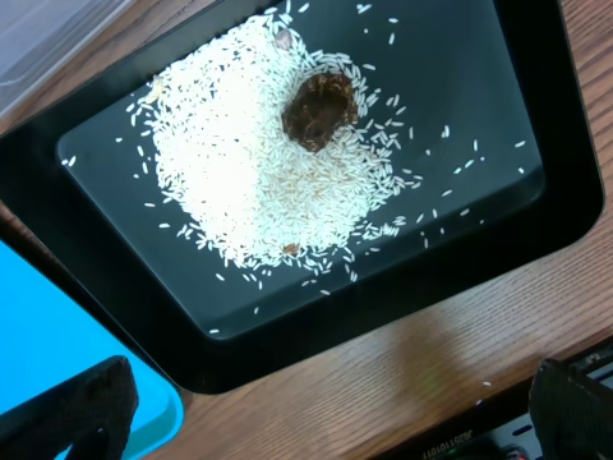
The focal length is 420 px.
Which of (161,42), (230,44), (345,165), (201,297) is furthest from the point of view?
(201,297)

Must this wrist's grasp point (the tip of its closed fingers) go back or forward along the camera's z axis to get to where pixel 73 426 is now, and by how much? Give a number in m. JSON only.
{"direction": "back", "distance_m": 0.019}

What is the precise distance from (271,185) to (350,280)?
0.08 meters

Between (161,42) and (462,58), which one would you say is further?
(462,58)

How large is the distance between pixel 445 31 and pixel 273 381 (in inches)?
10.40

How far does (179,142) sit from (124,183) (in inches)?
1.71

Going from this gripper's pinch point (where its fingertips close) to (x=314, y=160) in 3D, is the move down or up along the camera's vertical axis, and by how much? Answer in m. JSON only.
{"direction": "up", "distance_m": 0.073}

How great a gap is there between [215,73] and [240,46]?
0.77 inches

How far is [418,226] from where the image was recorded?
25.7 centimetres

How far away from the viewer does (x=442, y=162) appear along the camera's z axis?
0.782 ft

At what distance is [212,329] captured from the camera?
0.30 meters

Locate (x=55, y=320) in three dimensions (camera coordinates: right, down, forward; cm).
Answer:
(-17.2, 6.2, 29.5)

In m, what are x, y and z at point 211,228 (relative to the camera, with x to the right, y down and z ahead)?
(-0.058, -0.001, 0.260)

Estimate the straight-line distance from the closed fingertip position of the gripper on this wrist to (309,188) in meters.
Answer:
0.16

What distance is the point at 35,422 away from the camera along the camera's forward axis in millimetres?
67

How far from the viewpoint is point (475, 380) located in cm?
31.9

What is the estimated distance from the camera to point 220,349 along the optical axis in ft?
0.97

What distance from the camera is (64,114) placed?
21.7cm

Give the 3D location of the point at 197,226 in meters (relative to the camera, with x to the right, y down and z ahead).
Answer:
(-0.067, -0.002, 0.260)

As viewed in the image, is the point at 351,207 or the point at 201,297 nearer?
the point at 351,207

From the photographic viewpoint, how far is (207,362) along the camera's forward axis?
11.33 inches

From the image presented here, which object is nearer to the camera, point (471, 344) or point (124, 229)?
point (124, 229)

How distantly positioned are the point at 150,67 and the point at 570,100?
0.684 ft

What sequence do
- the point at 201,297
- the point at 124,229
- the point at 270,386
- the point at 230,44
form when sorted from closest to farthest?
the point at 230,44, the point at 124,229, the point at 201,297, the point at 270,386

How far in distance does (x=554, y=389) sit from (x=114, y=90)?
0.758 feet

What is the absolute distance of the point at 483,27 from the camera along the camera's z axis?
20.7 cm

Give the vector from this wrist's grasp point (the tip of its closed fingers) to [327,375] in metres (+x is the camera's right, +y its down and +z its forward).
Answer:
(0.011, 0.077, 0.222)
